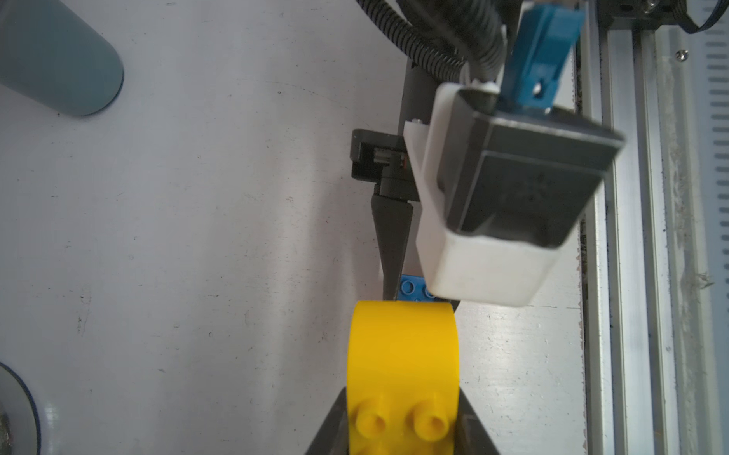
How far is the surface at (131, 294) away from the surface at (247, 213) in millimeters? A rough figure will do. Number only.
115

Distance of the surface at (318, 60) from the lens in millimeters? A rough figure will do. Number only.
247

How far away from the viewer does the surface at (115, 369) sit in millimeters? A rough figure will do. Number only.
224

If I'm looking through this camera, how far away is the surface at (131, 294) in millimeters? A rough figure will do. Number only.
233

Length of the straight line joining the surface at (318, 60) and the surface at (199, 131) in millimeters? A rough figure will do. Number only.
121

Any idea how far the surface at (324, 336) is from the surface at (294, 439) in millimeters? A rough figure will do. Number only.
76

